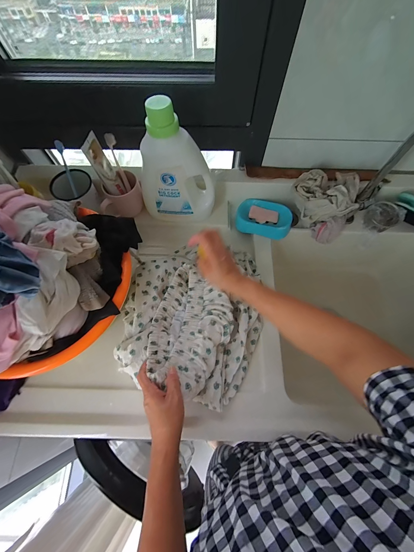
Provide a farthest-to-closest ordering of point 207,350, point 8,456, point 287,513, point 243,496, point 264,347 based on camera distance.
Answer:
point 8,456, point 264,347, point 207,350, point 243,496, point 287,513

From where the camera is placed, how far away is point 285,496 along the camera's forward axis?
0.744 ft

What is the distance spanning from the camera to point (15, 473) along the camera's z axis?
0.603 metres

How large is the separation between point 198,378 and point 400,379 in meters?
0.302

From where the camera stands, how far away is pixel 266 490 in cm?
24.9

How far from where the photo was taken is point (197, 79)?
1.457ft

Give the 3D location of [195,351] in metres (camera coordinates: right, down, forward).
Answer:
(-0.022, 0.149, 0.452)

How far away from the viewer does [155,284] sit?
1.702 ft

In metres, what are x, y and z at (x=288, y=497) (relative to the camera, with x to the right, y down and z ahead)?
(0.080, 0.216, 0.224)

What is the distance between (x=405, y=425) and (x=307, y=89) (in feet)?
1.768

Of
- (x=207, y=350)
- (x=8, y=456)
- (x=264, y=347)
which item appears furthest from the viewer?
(x=8, y=456)

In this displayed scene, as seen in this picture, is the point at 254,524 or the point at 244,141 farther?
the point at 244,141

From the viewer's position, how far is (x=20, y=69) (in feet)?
1.552

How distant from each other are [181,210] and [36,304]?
373 mm

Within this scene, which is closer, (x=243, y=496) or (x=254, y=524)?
(x=254, y=524)

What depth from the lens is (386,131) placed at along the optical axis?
0.531 meters

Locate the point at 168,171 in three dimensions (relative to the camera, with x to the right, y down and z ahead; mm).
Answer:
(-79, -214, 470)

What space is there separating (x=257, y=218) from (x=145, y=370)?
0.467 m

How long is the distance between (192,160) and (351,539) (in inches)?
21.31

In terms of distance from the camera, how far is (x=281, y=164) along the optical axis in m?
0.593

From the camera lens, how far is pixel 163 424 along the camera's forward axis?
13.96 inches

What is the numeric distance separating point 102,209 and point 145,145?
0.631 feet

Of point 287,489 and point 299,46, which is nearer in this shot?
point 287,489
